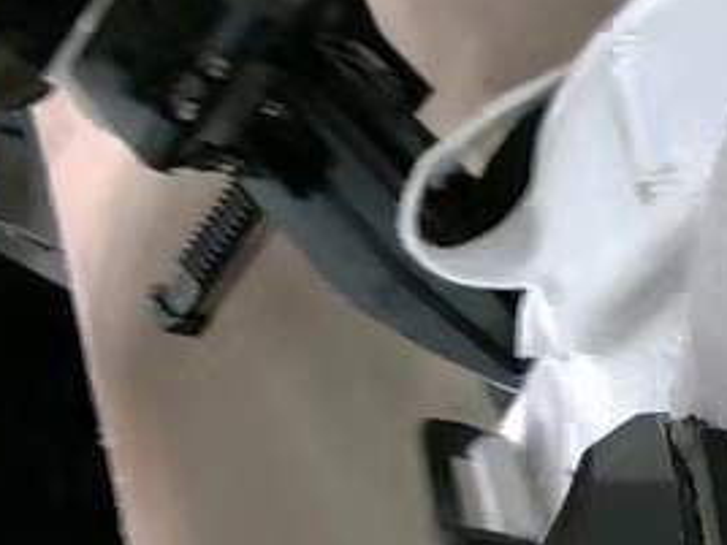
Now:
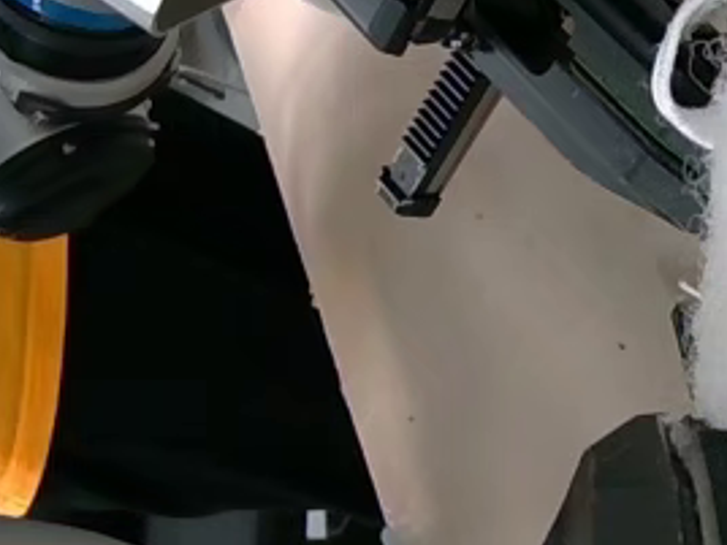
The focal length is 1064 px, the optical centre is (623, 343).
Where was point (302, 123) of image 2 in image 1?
[106, 266]
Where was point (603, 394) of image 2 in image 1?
[377, 525]
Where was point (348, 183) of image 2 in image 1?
[146, 324]
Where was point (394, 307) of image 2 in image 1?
[181, 446]
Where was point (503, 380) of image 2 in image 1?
[282, 516]
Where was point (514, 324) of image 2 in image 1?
[296, 459]
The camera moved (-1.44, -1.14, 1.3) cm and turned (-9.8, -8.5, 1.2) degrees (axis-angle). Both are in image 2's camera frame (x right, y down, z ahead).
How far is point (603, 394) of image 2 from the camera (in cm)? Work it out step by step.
Same point in image 1: (377, 525)
Lens distortion: small
Corrected for the turn = (377, 525) rotated by (9.8, 8.5, -1.2) degrees = (543, 342)
Parallax in x = 543 - 603 = -60 px
Pixels from centre = 543 - 623 = -80 px
Depth = (focal length * move right - pixels from centre * move ahead) / parallax = (1064 * (-1.44) - (-80) * 1.3) / (-60) = (-1532.16 - (-104)) / (-60) = -1428.16 / (-60) = 23.8 cm
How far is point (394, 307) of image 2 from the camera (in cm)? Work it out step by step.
Same point in image 1: (181, 446)
Lens distortion: small
Corrected for the turn = (181, 446) rotated by (9.8, 8.5, -1.2) degrees = (358, 270)
Parallax in y = 270 - 307 = -37 px
Pixels from centre = 270 - 343 = -73 px
Depth = (focal length * move down - pixels from centre * move ahead) / parallax = (1064 * (-1.14) - (-73) * 1.3) / (-37) = (-1212.96 - (-94.9)) / (-37) = -1118.06 / (-37) = 30.2 cm
